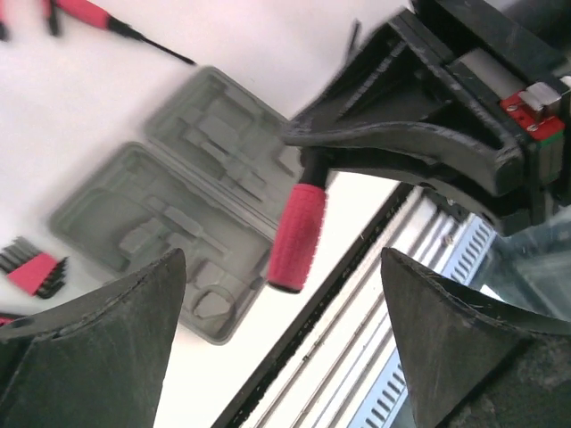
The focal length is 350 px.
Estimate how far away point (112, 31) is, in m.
0.408
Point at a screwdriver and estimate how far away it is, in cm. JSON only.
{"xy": [87, 12], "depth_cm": 39.4}
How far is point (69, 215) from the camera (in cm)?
33.0
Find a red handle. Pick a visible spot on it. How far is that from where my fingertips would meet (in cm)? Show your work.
Where the fingertips would meet: at (282, 258), depth ≈ 14.9 cm
Red handle: at (304, 213), depth ≈ 17.4 cm
Forward = object depth - fingertip depth = 17.4 - 14.9 = 2.5 cm
Right of the fingertips ≈ 1.0 cm
Down from the fingertips ≈ -1.9 cm
Distance = √(forward² + right² + down²) = √(2.5² + 1.0² + (-1.9)²) = 3.3 cm
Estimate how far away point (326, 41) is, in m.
0.498
